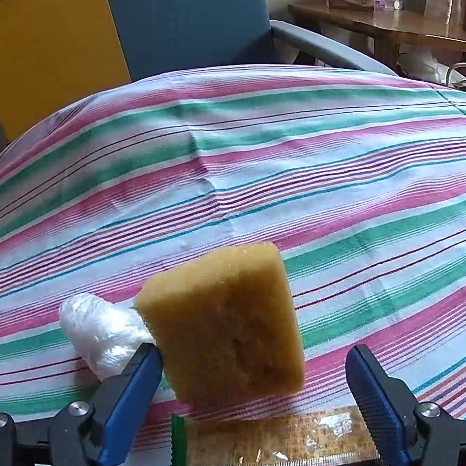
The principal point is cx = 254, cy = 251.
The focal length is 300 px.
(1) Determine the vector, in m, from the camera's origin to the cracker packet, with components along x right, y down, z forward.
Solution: [0.023, 0.076, 0.096]
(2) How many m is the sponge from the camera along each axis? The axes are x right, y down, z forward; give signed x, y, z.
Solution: [-0.013, 0.019, 0.109]
